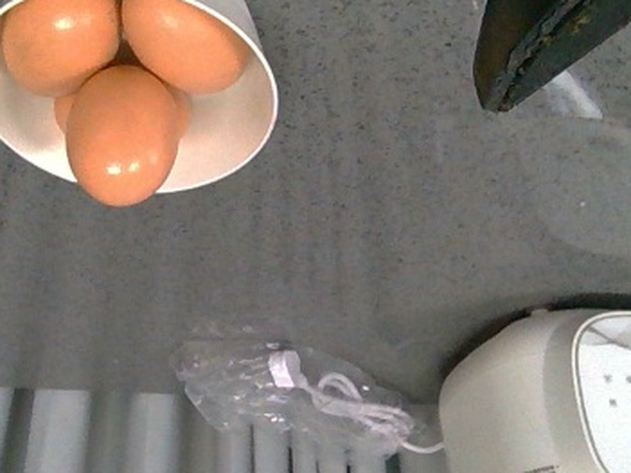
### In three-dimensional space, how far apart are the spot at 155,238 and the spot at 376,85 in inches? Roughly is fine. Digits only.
7

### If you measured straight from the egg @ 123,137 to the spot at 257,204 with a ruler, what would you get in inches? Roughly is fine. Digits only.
7

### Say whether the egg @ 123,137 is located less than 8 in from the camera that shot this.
No.

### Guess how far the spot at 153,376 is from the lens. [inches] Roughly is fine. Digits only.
26

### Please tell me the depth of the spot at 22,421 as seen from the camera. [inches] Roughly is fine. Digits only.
27

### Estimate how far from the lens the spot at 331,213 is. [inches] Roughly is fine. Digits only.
17

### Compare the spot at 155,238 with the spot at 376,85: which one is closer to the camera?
spot at 376,85

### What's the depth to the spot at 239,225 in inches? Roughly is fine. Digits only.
17

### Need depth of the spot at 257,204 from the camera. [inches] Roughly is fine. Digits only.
17

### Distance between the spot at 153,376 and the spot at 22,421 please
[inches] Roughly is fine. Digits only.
6

